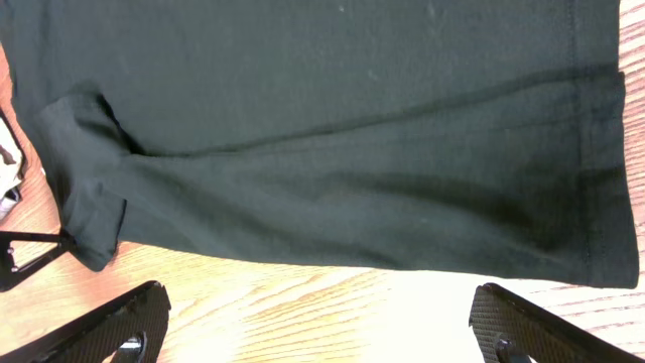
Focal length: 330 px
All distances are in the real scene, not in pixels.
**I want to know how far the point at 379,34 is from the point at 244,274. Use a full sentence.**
Measured point to point, the point at 379,34 and the point at 244,274 are 10.0 inches apart.

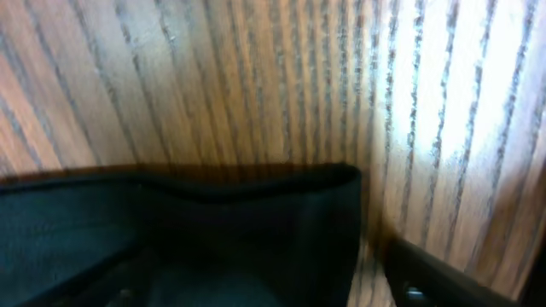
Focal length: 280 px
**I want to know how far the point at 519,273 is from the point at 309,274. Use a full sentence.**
Measured point to point, the point at 519,273 and the point at 309,274 are 3.0 inches apart.

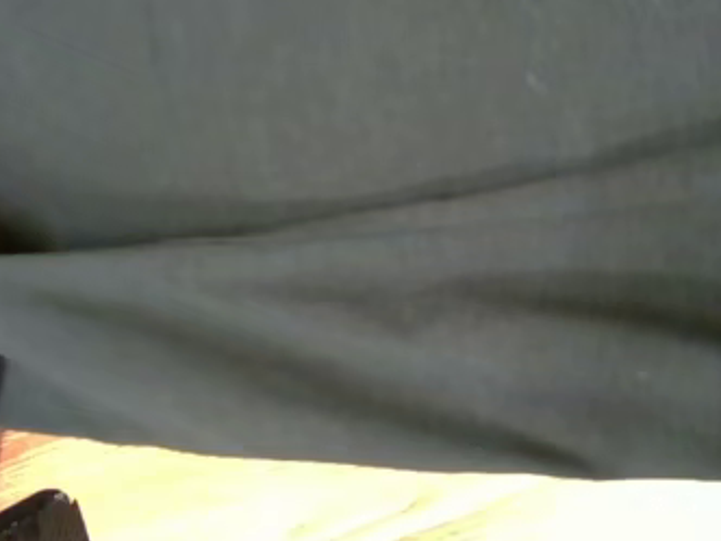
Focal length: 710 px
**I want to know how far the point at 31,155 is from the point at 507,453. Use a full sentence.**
Measured point to point, the point at 31,155 and the point at 507,453 are 11.1 inches apart.

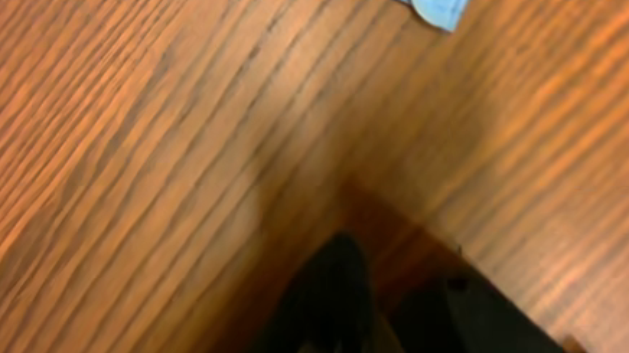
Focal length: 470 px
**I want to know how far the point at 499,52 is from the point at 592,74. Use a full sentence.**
Measured point to point, the point at 499,52 and the point at 592,74 are 1.5 inches apart.

